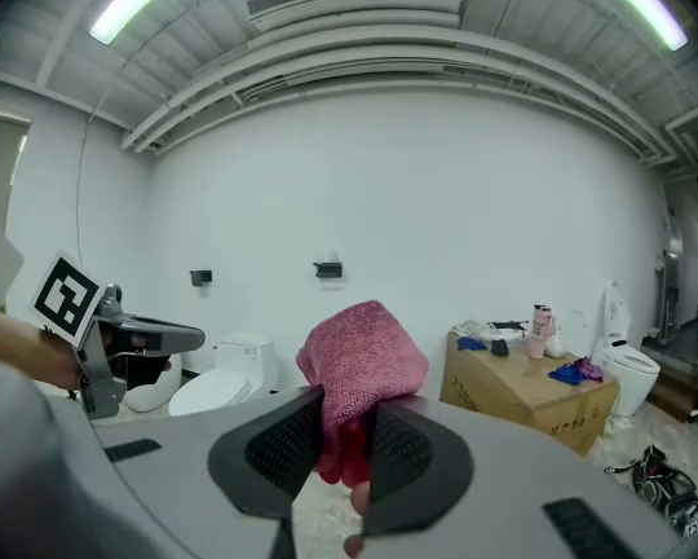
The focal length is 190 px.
The distance between the camera and the spot at pixel (344, 331) comes out to 10.6 cm.
The image puts the spot at pixel (528, 304) at a depth of 102.3 cm.
Between the spot at pixel (194, 333) and the spot at pixel (207, 318), the one lying at greater depth is the spot at pixel (207, 318).
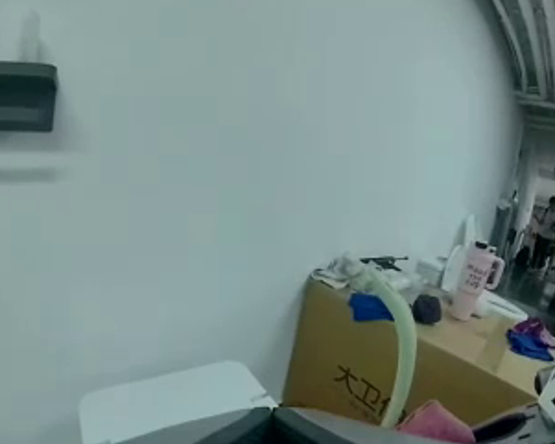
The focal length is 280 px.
The distance between the camera and the spot at pixel (419, 198) comes out to 125.1 cm.
The image puts the spot at pixel (430, 214) at a depth of 136.7 cm.
Between the spot at pixel (307, 142) and the spot at pixel (159, 255), the one lying at greater depth is the spot at pixel (307, 142).
